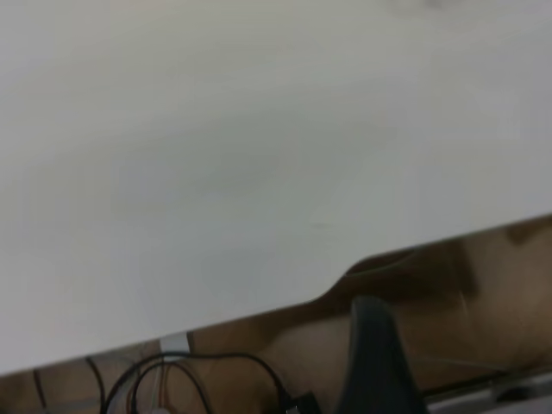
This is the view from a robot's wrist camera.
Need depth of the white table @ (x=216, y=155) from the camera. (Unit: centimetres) 47.6 centimetres
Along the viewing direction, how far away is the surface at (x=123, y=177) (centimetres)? 47.1 centimetres
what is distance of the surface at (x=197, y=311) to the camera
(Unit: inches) 17.5 inches
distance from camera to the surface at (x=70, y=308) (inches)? 17.5 inches
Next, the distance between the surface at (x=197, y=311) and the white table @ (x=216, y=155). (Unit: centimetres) 13.9 centimetres
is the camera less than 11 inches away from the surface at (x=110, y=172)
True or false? false
